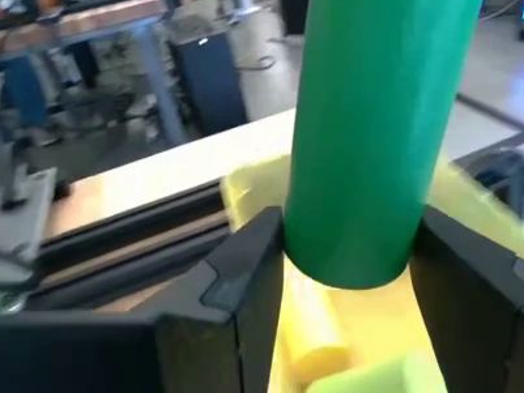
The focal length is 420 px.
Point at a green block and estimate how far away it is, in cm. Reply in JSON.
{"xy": [390, 22], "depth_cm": 7.1}
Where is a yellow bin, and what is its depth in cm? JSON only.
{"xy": [352, 308], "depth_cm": 24.4}
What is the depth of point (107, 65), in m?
2.94
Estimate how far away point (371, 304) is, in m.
0.24
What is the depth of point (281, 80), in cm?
267.1
